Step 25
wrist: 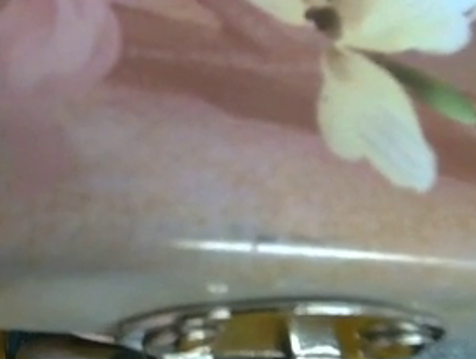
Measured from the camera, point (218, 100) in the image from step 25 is 2.1 inches away.
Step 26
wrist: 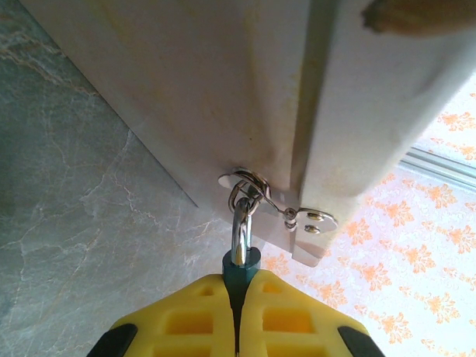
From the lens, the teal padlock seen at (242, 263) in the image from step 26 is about 3.5 inches away.
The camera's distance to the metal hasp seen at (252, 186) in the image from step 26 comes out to 3.8 inches.
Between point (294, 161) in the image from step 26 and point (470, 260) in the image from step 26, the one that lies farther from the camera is point (470, 260) in the image from step 26.
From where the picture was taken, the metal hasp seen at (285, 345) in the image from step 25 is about 2.4 inches away.
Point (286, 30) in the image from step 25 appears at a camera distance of 2.3 inches.
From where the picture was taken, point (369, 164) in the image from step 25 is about 2.2 inches away.
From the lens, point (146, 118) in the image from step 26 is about 3.9 inches away.
